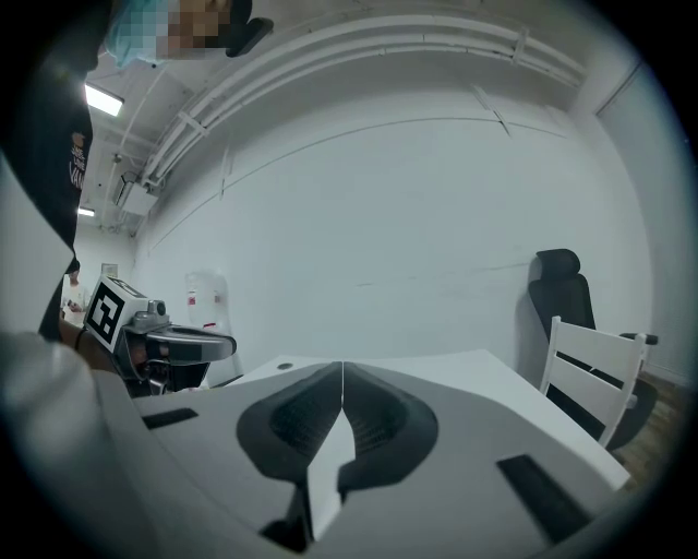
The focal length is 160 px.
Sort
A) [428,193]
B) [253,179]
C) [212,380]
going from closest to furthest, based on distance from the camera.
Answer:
[428,193] < [212,380] < [253,179]

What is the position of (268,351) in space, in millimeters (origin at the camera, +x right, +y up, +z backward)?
(-555, -500, -1056)

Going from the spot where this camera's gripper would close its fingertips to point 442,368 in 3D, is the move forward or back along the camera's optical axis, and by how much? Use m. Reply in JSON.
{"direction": "forward", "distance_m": 0.350}

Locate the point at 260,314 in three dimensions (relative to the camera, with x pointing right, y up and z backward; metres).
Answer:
(-0.619, -0.245, -1.084)

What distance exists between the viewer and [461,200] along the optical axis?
77.5 cm

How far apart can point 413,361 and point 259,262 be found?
44.34 inches

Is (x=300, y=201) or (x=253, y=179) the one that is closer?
(x=300, y=201)

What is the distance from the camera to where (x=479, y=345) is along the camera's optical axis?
0.720 m

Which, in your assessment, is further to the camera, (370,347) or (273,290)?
(273,290)

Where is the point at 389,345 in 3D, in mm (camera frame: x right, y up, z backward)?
(233, -353, -847)

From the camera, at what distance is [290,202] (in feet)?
3.467

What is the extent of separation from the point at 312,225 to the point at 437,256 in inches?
29.86

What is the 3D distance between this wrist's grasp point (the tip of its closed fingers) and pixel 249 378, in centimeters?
62.7

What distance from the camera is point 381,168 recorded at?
2.959ft

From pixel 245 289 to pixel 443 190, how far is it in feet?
4.855

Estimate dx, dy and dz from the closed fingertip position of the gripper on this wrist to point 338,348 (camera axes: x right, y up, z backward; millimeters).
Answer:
(-42, -346, -815)

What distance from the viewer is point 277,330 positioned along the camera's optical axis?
1.038 m

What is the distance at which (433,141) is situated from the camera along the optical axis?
2.690 ft

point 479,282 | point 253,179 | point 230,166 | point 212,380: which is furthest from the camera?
point 230,166

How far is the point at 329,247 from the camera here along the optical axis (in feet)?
3.156

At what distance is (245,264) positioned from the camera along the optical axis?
1140mm

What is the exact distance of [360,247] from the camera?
3.001 feet

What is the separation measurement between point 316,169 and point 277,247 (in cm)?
60.9

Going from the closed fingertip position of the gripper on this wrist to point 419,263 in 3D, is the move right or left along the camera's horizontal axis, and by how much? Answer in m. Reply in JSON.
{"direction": "right", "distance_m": 0.389}

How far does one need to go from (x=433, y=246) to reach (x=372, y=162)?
656 mm

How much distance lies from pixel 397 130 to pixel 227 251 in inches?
63.44

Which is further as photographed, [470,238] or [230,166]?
[230,166]
